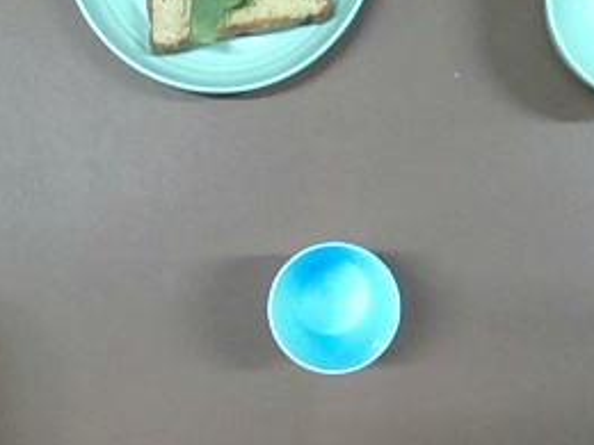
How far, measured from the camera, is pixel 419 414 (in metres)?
0.60

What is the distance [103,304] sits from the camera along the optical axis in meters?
0.60

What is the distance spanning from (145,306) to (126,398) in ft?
0.21

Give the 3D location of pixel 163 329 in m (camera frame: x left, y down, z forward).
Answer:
(0.091, 0.074, 0.597)

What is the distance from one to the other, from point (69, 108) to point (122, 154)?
0.05 meters

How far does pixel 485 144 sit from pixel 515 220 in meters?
0.05

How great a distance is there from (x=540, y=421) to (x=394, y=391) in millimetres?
102

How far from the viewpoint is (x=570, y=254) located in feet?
1.96

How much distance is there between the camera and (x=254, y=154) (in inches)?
23.51

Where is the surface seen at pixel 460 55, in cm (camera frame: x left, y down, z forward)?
(-10.5, -10.5, 59.7)

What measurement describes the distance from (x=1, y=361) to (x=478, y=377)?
0.33 meters

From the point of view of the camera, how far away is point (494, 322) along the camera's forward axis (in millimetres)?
598

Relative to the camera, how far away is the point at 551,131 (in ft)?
1.96

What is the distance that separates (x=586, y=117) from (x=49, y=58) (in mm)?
353

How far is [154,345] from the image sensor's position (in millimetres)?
597

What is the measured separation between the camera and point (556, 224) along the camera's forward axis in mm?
598

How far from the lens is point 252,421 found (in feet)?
1.96

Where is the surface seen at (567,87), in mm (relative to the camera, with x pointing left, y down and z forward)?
(-175, -85, 597)
